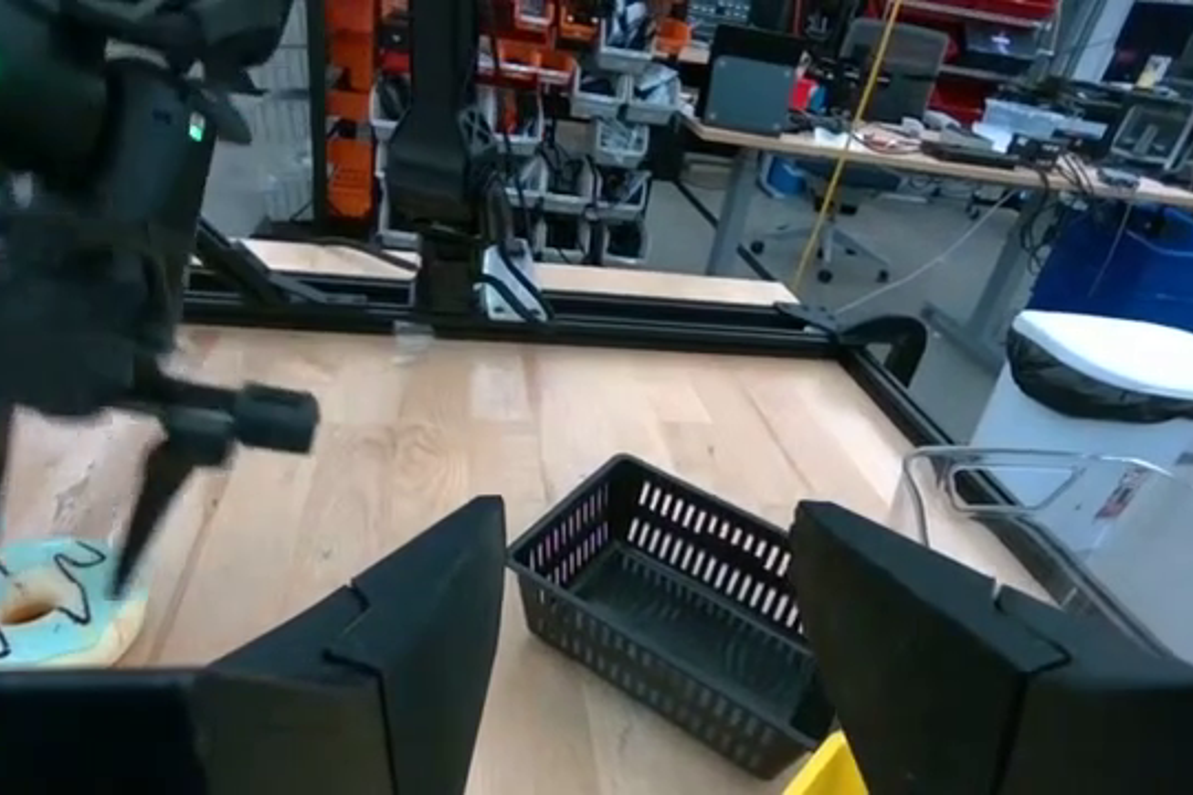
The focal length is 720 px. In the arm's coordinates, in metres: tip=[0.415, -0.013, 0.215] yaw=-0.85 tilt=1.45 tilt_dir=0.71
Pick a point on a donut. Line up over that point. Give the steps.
Donut: pixel (18, 612)
Going straight down, the gripper lands: below the picture
Gap right in the picture ≈ -0.220 m
Gap up in the picture ≈ 0.128 m
Picture right, in the arm's axes = (cos(yaw), sin(yaw)) = (cos(-0.85), sin(-0.85)) = (0.660, -0.751)
Picture up, in the arm's axes = (-sin(yaw), cos(yaw)) = (0.751, 0.660)
Move = gap right * picture right + gap up * picture up = -0.220 * (0.660, -0.751) + 0.128 * (0.751, 0.660) = (-0.049, 0.250) m
Goal = tip + move = (0.415, -0.013) + (-0.049, 0.250) = (0.366, 0.237) m
Length of the move = sqrt((-0.049)^2 + 0.250^2) = 0.255 m
Lined up before moving (within 0.02 m)? 0.255 >= 0.02, so no
